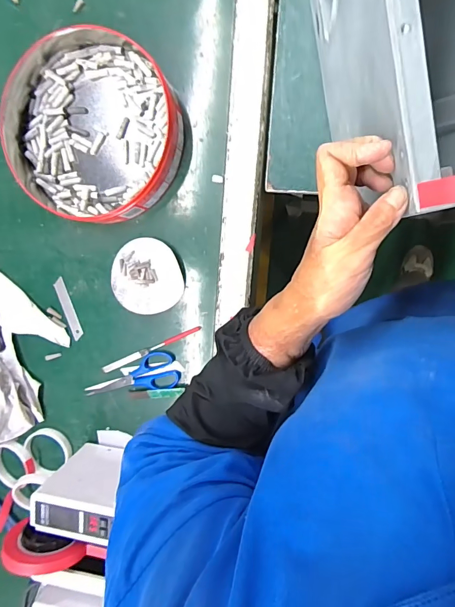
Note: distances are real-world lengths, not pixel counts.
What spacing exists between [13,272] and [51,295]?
0.074m

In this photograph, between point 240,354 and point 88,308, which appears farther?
point 88,308

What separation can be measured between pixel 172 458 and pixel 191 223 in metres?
0.352

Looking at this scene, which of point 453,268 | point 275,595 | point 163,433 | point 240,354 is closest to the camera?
point 275,595

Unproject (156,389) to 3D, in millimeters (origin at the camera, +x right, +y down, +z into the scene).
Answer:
(-112, 136, 615)

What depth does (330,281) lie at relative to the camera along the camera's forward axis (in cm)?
25.9

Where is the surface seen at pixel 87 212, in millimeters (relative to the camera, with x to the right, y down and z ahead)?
(-210, -137, 584)

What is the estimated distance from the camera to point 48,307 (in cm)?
62.3

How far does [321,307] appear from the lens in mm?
265

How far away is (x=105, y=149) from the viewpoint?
1.887 ft

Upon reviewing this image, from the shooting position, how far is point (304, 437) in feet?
0.872

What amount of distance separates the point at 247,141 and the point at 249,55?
4.26 inches

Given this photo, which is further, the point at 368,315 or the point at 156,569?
the point at 368,315

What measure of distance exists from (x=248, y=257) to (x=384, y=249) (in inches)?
29.62

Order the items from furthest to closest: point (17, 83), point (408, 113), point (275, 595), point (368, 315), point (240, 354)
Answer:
1. point (17, 83)
2. point (368, 315)
3. point (240, 354)
4. point (408, 113)
5. point (275, 595)

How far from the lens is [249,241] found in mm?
558

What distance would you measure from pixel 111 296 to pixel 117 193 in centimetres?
15.6

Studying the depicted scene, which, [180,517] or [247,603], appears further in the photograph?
[180,517]

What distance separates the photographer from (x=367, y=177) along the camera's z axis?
0.927 feet

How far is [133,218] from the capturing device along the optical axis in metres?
0.583

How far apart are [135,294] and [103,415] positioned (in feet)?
0.706

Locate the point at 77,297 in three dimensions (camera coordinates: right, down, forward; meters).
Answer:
(-0.240, -0.010, 0.622)

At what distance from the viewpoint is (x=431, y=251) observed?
115.8 cm
